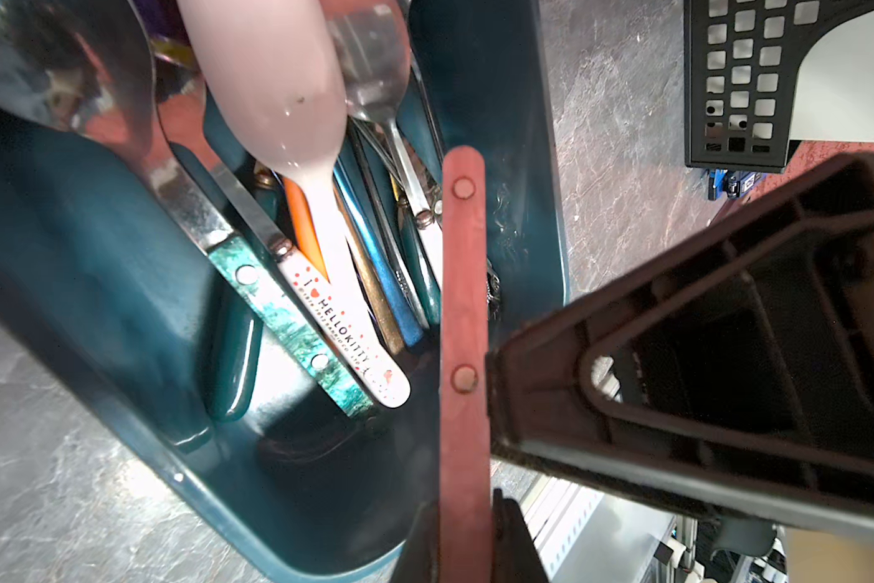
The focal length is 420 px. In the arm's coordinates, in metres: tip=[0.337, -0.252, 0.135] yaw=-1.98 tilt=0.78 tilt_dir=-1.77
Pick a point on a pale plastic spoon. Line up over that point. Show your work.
Pale plastic spoon: at (250, 10)
Going straight down, the gripper lands at: (272, 344)
Gap right in the picture ≈ -0.005 m
Gap up in the picture ≈ 0.108 m
Picture right, in the arm's axes = (cos(yaw), sin(yaw)) = (cos(-1.98), sin(-1.98)) = (-0.398, -0.917)
Picture up, in the arm's axes = (-sin(yaw), cos(yaw)) = (0.917, -0.398)
Move = gap right · picture right + gap up · picture up = -0.005 · (-0.398, -0.917) + 0.108 · (0.917, -0.398) = (0.101, -0.038) m
Goal = tip + move = (0.337, -0.252) + (0.101, -0.038) = (0.438, -0.290) m
Distance to move = √(0.101² + (-0.038)²) = 0.108 m
Lined up before moving (within 0.02 m)? 0.108 ≥ 0.02, so no
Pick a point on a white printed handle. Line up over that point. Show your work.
White printed handle: at (362, 353)
Going straight down, the gripper lands at: (272, 344)
Gap right in the picture ≈ 0.026 m
Gap up in the picture ≈ -0.003 m
Picture right, in the arm's axes = (cos(yaw), sin(yaw)) = (cos(-1.98), sin(-1.98)) = (-0.398, -0.917)
Picture up, in the arm's axes = (-sin(yaw), cos(yaw)) = (0.917, -0.398)
Move = gap right · picture right + gap up · picture up = 0.026 · (-0.398, -0.917) + (-0.003) · (0.917, -0.398) = (-0.013, -0.023) m
Goal = tip + move = (0.337, -0.252) + (-0.013, -0.023) = (0.324, -0.275) m
Distance to move = √((-0.013)² + (-0.023)²) = 0.026 m
Lined up before moving (within 0.02 m)? 0.026 ≥ 0.02, so no
